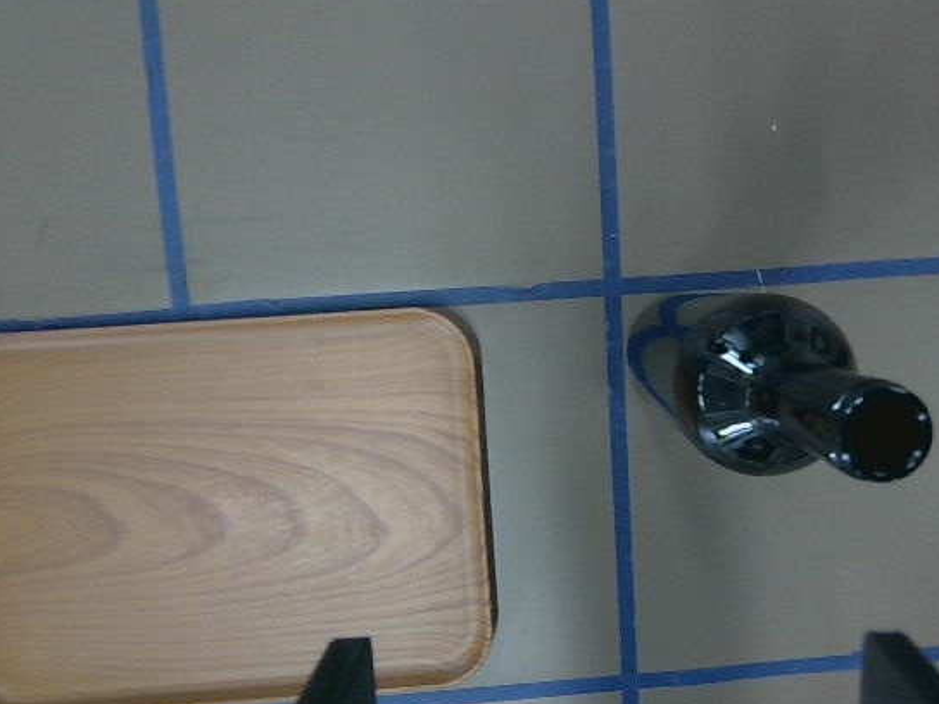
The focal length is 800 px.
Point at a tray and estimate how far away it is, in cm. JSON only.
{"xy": [228, 496], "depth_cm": 45.8}
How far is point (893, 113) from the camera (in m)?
0.455
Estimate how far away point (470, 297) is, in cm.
45.5
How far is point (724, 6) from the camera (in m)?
0.443
